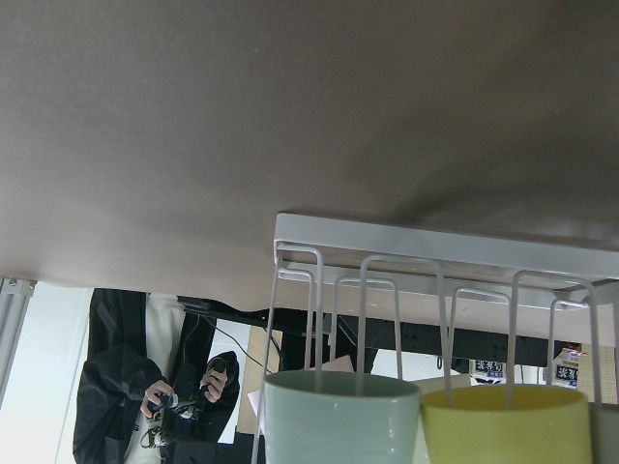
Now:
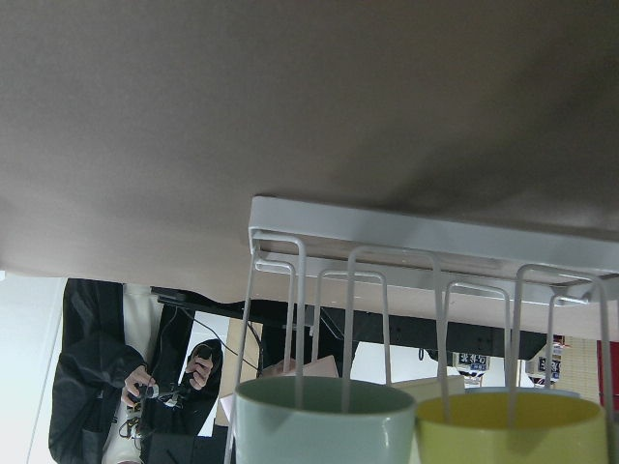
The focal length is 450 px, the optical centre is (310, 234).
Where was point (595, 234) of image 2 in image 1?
[580, 243]
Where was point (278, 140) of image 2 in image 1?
[300, 168]
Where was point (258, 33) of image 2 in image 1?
[288, 95]
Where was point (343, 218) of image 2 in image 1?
[356, 231]
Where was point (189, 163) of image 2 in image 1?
[225, 186]
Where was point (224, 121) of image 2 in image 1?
[258, 154]
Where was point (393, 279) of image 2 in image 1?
[403, 286]
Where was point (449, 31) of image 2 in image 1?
[429, 94]
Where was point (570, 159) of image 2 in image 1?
[541, 181]
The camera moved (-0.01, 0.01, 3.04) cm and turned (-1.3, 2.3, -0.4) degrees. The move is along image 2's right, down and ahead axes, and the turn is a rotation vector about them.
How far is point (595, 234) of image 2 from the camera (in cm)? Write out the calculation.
Match in image 1: (580, 243)
Lens distortion: small
Without the rotation = (580, 243) rotated by (1.3, -2.3, 0.4) degrees = (556, 234)
Shift in x = 556 - 595 = -39 px
Pixels from centre = 556 - 310 = 246 px
Depth = (focal length * move right - pixels from centre * move ahead) / shift = (450 * (-0.01) - 246 * 3.04) / (-39) = (-4.5 - 747.84) / (-39) = -752.34 / (-39) = 19.3 cm
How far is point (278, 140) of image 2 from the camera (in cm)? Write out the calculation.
Match in image 1: (300, 168)
Lens distortion: small
Without the rotation = (300, 168) rotated by (1.3, -2.3, 0.4) degrees = (282, 157)
Shift in y = 157 - 140 = 17 px
Pixels from centre = 157 - 234 = -77 px
Depth = (focal length * move down - pixels from centre * move ahead) / shift = (450 * 0.01 - (-77) * 3.04) / 17 = (4.5 - (-234.08)) / 17 = 238.58 / 17 = 14.0 cm
